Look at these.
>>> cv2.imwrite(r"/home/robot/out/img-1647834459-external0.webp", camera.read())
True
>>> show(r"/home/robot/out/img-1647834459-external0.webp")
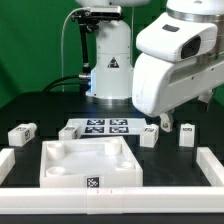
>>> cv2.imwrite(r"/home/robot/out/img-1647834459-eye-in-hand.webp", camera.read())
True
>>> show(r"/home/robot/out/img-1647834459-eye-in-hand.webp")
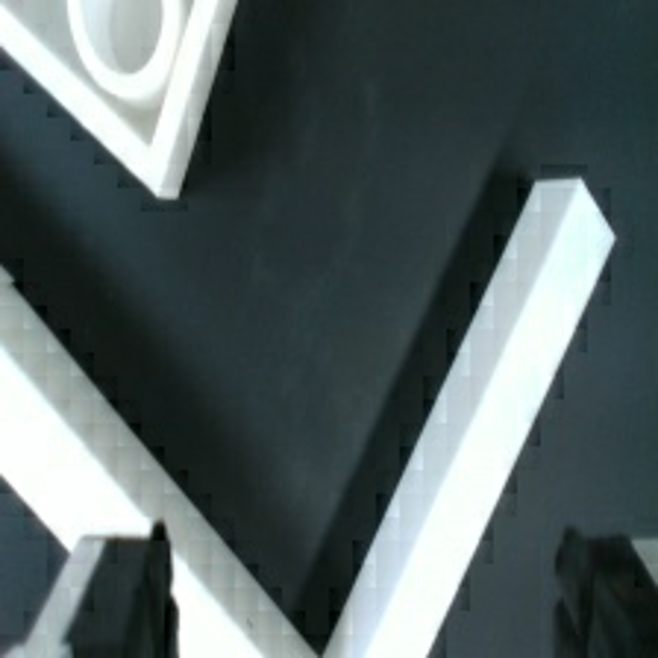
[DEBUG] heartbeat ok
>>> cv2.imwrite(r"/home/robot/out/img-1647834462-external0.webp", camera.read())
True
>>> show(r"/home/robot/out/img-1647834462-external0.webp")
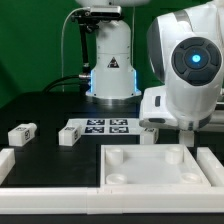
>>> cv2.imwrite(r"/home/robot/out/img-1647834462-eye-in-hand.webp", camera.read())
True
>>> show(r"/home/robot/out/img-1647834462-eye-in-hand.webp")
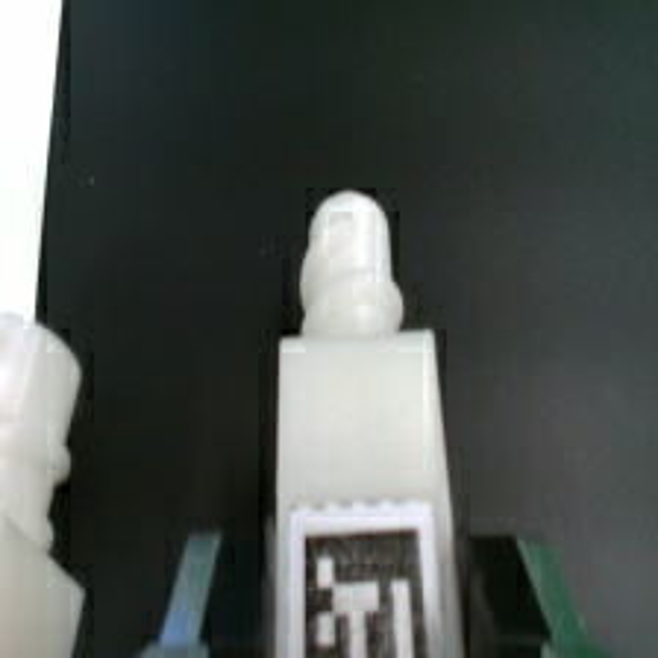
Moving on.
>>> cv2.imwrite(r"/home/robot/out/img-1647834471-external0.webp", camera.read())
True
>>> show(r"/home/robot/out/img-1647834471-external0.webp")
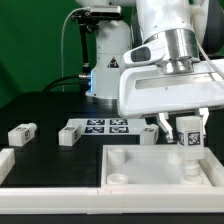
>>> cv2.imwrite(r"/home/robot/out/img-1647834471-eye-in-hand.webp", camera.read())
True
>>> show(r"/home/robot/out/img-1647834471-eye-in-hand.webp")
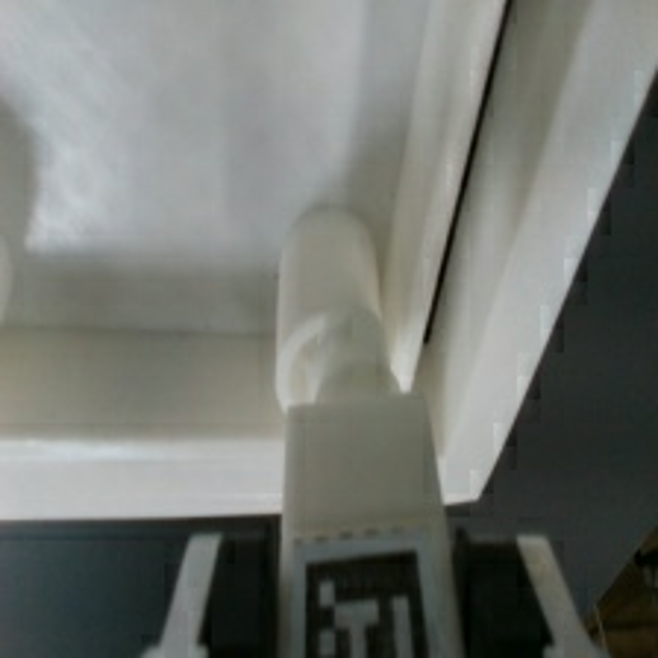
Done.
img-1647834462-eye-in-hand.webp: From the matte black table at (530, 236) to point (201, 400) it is 97 millimetres.
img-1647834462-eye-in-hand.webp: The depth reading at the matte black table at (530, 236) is 136 millimetres.
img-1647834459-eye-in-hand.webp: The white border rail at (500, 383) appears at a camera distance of 177 millimetres.
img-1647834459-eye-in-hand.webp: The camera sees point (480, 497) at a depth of 181 millimetres.
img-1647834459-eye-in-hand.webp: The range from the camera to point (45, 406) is 154 millimetres.
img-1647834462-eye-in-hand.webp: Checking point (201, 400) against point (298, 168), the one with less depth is point (201, 400).
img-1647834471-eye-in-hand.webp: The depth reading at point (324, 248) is 138 millimetres.
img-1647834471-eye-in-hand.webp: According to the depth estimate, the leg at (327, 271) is 134 millimetres from the camera.
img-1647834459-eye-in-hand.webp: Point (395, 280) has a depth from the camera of 197 millimetres.
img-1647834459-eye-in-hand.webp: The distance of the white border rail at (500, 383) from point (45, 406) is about 161 millimetres.
